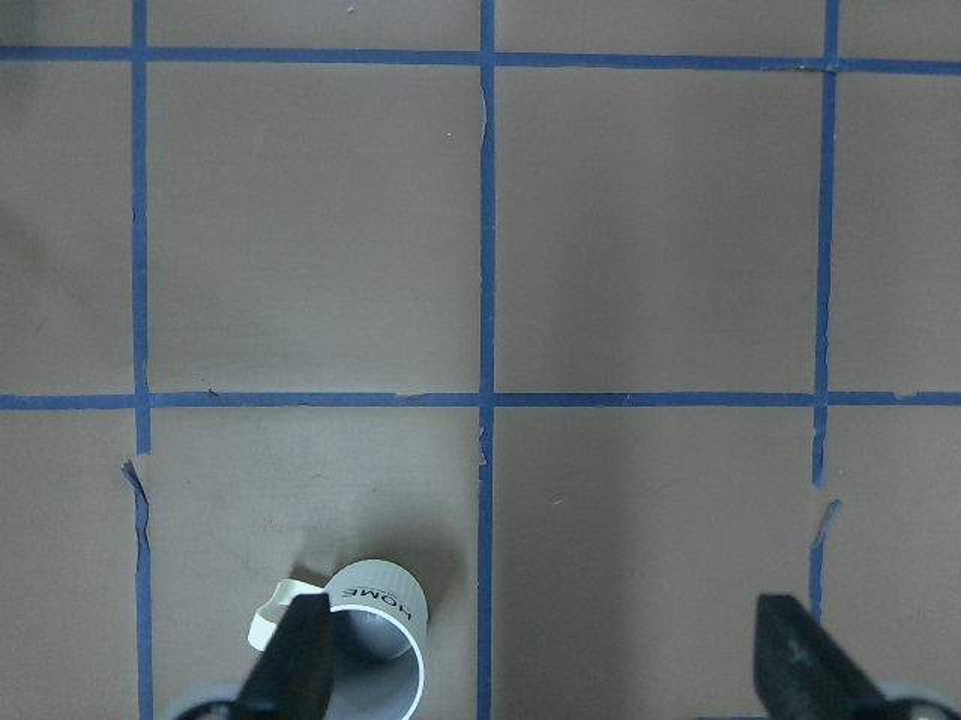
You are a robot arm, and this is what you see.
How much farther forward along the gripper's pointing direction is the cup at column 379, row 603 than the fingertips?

240 mm

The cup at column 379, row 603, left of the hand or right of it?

Left

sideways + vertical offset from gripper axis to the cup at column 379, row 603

Left 77 mm / down 113 mm

